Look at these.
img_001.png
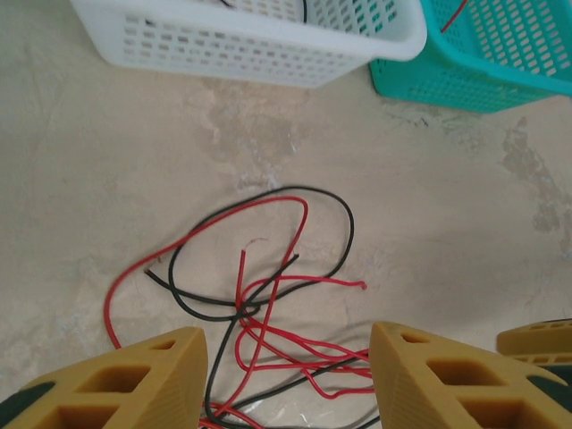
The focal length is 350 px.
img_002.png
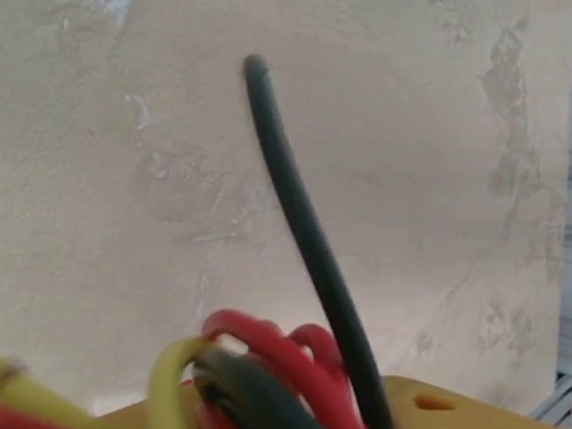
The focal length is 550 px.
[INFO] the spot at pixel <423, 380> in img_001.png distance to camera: 0.06m
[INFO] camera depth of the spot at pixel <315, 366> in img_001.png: 0.26m
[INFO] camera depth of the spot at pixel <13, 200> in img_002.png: 0.18m
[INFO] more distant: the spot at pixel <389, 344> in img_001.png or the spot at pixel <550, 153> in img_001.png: The spot at pixel <550, 153> in img_001.png
